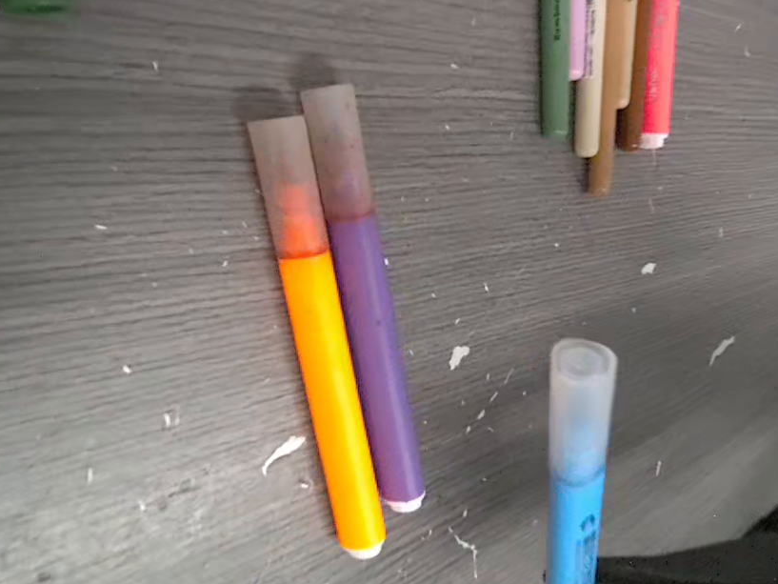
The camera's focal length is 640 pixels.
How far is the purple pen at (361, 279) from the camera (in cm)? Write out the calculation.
Physical size ≈ 13.1 cm
Opposite edges: (326, 87), (404, 511)
Apparent size = sqrt((404 - 326)^2 + (511 - 87)^2) = 431 px
Depth = focal length * physical size / apparent size = 640 * 13.1 / 431 = 19.5 cm
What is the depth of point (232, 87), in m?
0.173
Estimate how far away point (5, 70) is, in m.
0.137
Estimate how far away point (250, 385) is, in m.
0.189
